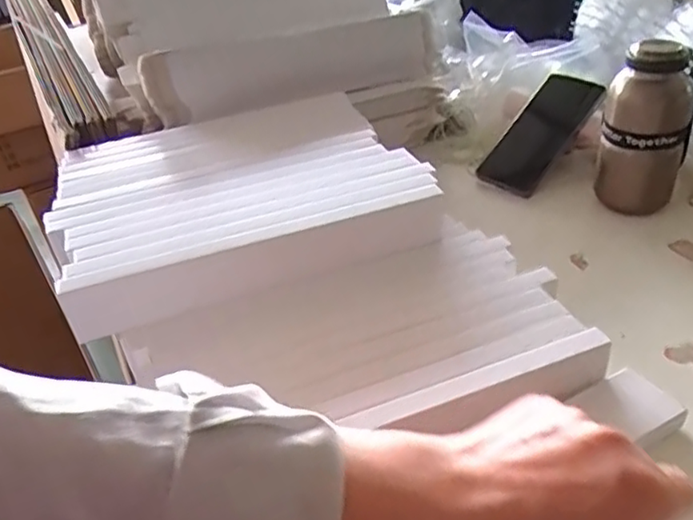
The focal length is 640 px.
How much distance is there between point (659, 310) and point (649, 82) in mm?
211

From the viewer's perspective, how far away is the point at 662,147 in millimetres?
595

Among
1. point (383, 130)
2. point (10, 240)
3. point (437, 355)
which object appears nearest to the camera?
point (437, 355)

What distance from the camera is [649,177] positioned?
0.63 metres

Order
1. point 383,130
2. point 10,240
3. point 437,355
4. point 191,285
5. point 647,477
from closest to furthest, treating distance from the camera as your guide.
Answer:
1. point 647,477
2. point 437,355
3. point 191,285
4. point 383,130
5. point 10,240

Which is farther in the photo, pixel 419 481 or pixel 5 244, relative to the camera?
pixel 5 244

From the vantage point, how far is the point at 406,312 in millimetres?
495

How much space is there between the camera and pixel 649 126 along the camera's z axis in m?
0.59

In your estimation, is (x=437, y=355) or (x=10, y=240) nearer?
(x=437, y=355)

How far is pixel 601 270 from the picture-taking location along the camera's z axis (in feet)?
1.94

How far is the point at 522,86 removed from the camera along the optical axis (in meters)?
0.78

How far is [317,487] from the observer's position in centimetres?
26.5

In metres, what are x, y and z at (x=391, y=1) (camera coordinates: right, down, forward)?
(0.073, -0.421, 1.039)

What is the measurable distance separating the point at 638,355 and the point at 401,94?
403 millimetres

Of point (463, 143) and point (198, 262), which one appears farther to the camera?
point (463, 143)

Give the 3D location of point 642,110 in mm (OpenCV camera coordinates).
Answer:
(276, -140, 596)

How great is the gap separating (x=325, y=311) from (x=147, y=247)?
0.15 meters

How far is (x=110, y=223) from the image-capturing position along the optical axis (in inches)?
21.41

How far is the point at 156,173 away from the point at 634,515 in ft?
1.63

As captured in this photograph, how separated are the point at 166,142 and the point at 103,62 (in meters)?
0.36

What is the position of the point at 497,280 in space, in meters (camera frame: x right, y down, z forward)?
(0.119, 0.016, 0.506)

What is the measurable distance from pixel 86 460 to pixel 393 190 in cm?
34.1

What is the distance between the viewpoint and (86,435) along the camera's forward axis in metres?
0.26
